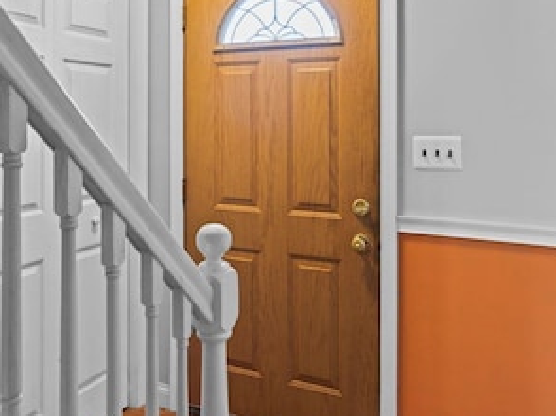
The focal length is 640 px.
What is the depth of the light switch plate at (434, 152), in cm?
224.0
